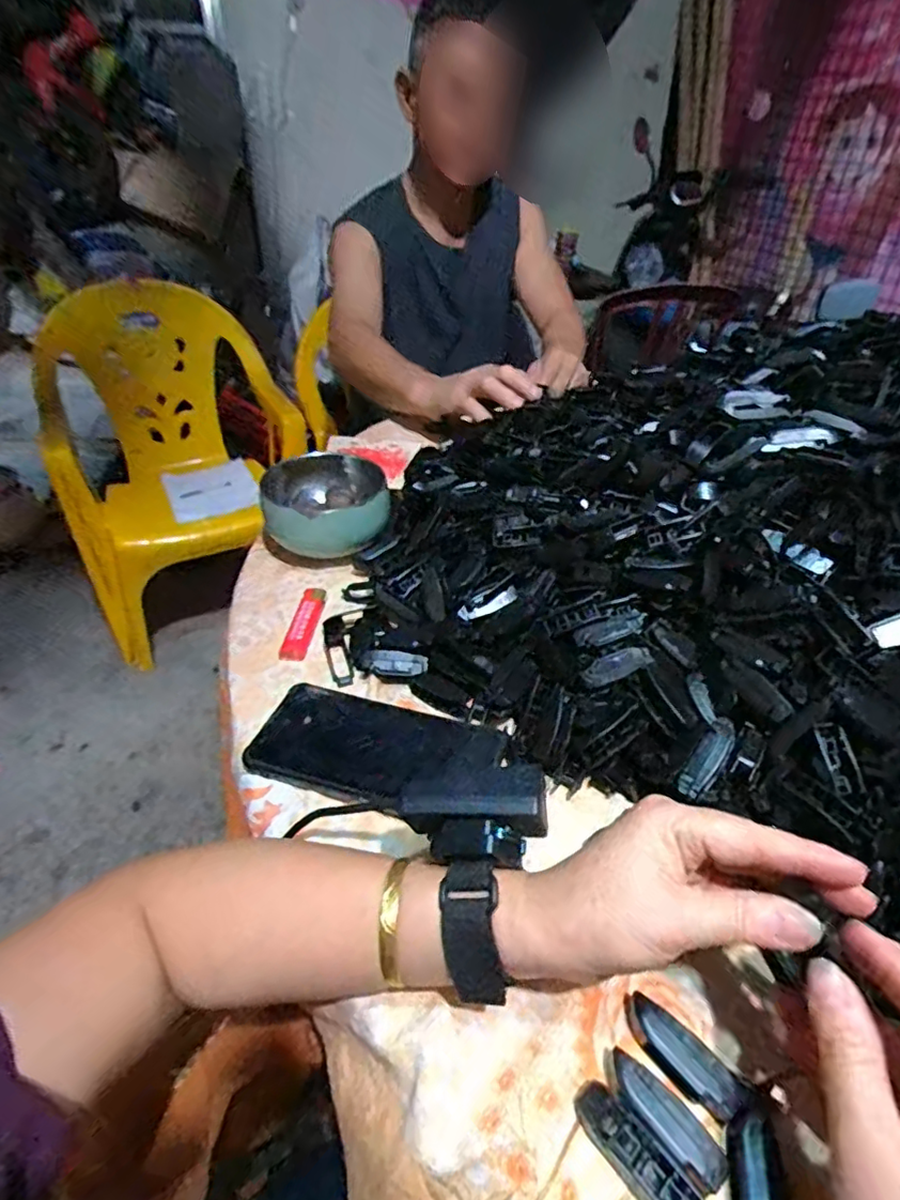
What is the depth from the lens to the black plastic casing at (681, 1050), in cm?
27.9
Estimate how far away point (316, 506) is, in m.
0.550
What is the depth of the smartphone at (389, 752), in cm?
40.2
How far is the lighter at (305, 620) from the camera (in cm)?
50.5
